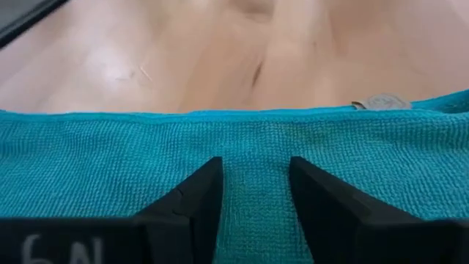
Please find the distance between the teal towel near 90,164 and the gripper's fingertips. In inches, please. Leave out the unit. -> 3.3
